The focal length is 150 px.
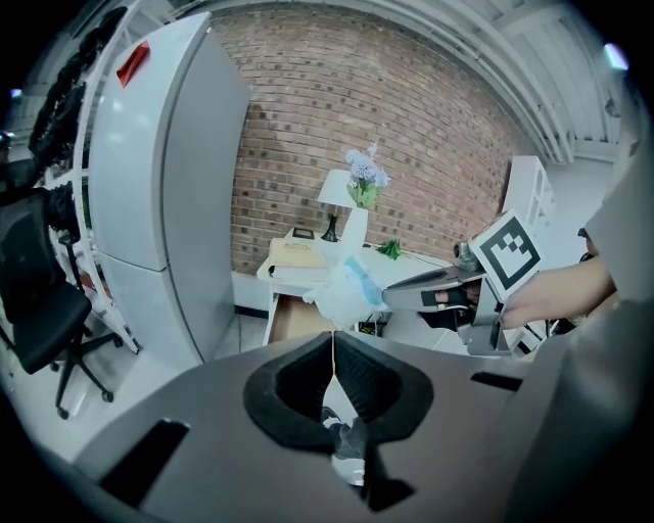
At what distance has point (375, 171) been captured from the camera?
361mm

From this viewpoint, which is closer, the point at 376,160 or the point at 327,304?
the point at 327,304

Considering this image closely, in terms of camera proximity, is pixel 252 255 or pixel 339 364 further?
pixel 252 255

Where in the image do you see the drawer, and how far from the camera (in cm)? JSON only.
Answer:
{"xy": [294, 320], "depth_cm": 56.7}

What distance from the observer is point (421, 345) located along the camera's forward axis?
0.779 meters

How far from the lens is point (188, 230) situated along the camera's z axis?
0.471 metres

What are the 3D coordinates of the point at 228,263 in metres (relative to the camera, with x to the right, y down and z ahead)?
(-0.640, 0.020, 0.884)

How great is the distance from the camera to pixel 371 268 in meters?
0.622

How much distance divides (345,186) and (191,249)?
72.7cm

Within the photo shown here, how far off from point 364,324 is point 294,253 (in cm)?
102.2

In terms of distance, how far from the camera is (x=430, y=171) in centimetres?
85.5

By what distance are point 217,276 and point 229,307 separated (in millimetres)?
335

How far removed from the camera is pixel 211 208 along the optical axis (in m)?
0.593

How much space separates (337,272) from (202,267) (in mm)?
717

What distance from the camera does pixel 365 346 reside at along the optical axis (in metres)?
0.083

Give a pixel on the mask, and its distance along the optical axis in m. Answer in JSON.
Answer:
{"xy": [346, 291], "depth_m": 0.219}

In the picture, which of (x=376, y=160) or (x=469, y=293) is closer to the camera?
(x=469, y=293)

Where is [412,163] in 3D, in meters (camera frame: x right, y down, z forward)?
(0.540, -0.622, 0.832)

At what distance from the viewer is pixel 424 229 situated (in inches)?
40.29
